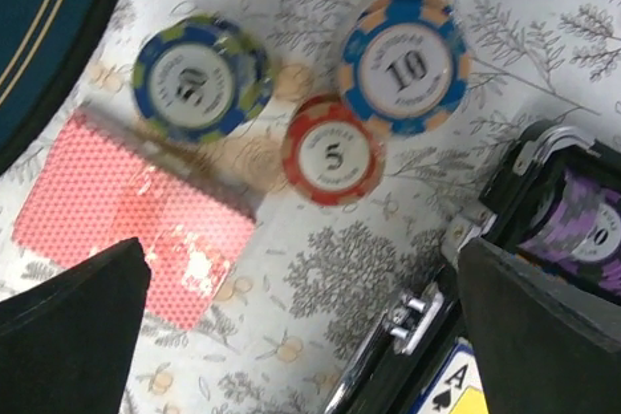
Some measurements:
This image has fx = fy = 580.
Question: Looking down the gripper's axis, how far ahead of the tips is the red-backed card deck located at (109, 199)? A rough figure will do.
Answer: ~7 centimetres.

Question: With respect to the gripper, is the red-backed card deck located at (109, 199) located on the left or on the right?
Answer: Left.

